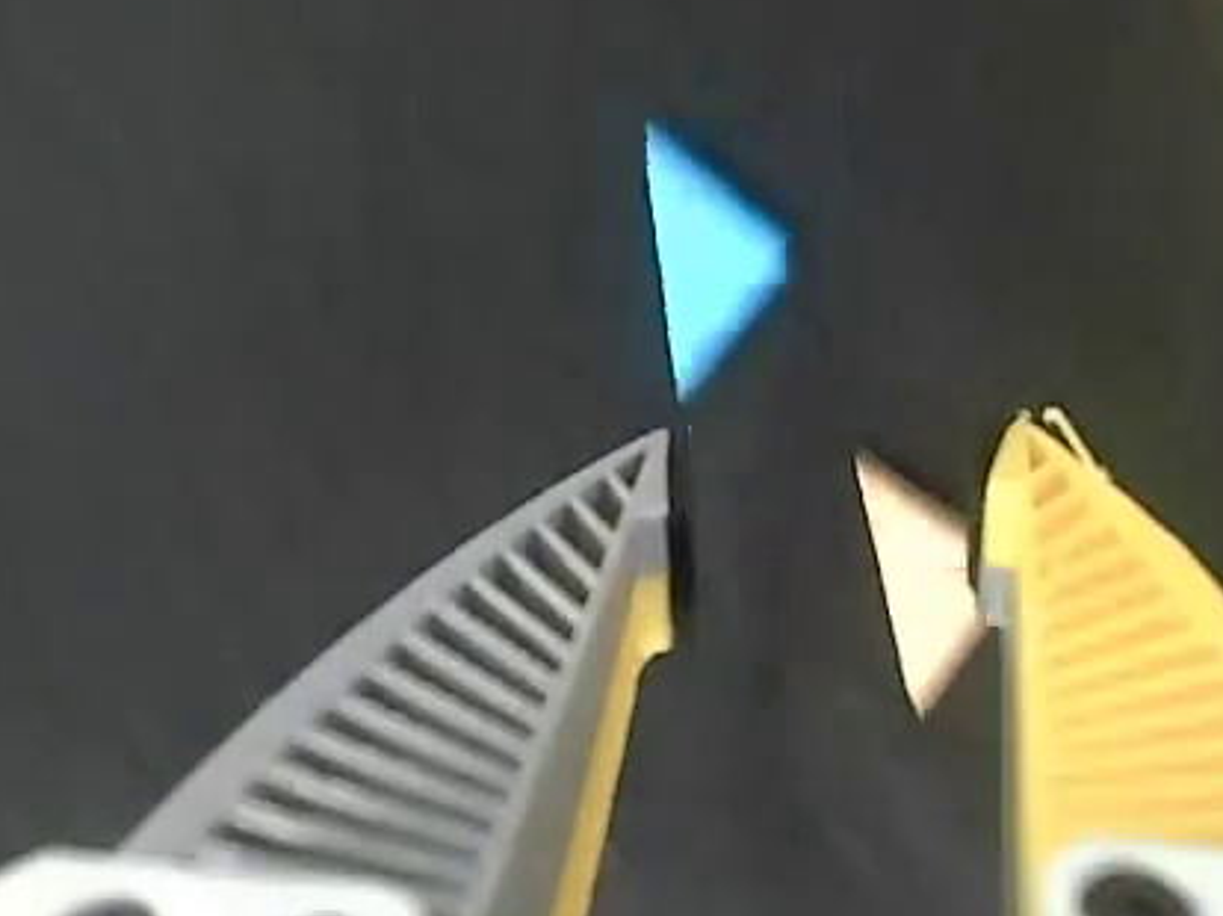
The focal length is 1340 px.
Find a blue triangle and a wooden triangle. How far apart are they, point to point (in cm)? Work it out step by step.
Blue triangle: at (716, 264), depth ≈ 24.1 cm
Wooden triangle: at (917, 571), depth ≈ 25.6 cm
Difference across the image ≈ 7.0 cm
Depth difference = 25.6 - 24.1 = 1.5 cm
Distance = √(difference across the image² + depth difference²) = √(7.0² + 1.5²) = 7.2 cm
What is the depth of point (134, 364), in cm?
27.5
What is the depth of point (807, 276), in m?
0.247
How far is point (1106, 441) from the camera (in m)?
0.245
